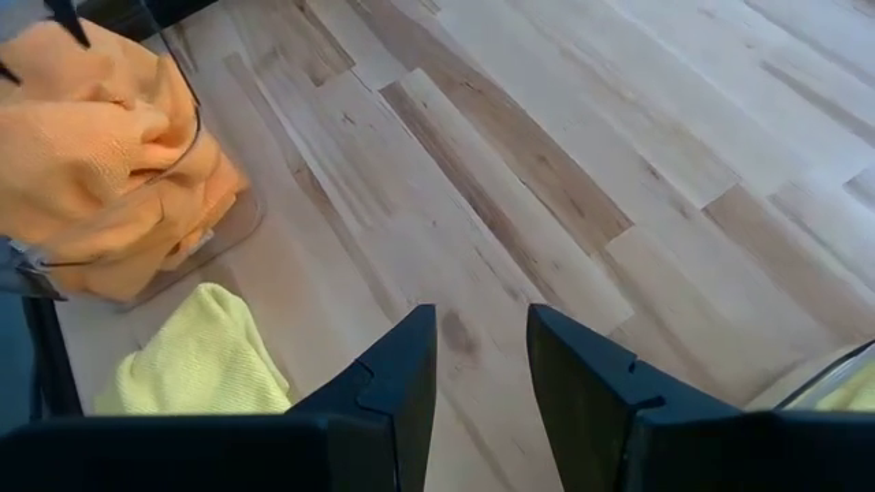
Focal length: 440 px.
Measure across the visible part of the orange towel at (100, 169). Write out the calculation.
True size ≈ 19.3 cm
Edge pixels: (20, 36), (159, 268)
Apparent size = sqrt((159 - 20)^2 + (268 - 36)^2) = 270 px
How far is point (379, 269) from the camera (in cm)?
33.4
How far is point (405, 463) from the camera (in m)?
0.07
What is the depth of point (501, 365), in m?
0.30
